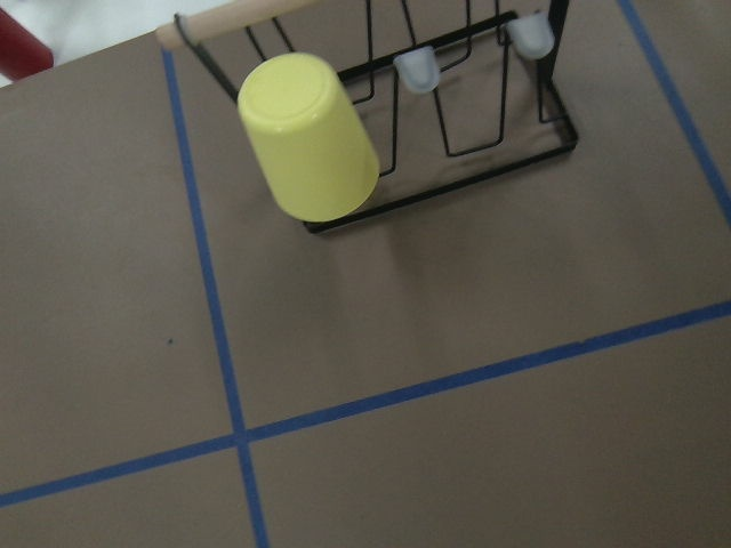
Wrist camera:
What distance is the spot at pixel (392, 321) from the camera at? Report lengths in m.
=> 0.42 m
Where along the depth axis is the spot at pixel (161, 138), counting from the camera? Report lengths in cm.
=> 49 cm
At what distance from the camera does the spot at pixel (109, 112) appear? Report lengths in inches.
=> 20 in
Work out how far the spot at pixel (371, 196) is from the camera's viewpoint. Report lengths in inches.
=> 17 in
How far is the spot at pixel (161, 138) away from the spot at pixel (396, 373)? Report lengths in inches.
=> 12 in
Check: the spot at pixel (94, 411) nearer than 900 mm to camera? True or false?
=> True
